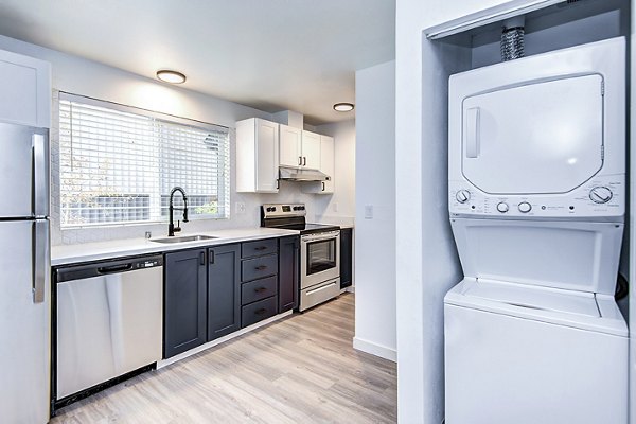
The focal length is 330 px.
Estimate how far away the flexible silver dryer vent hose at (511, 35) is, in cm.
140.2
